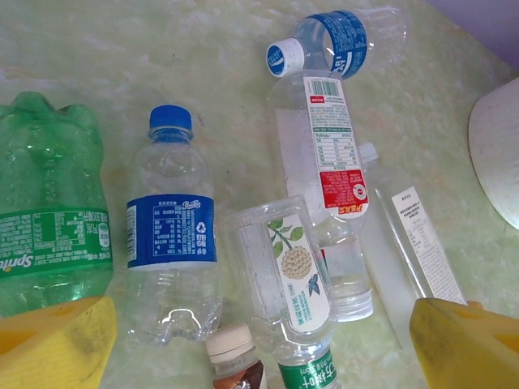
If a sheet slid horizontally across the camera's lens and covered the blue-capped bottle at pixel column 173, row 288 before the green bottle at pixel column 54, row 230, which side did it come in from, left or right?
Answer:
right
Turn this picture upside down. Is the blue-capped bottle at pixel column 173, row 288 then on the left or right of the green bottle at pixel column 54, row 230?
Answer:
left
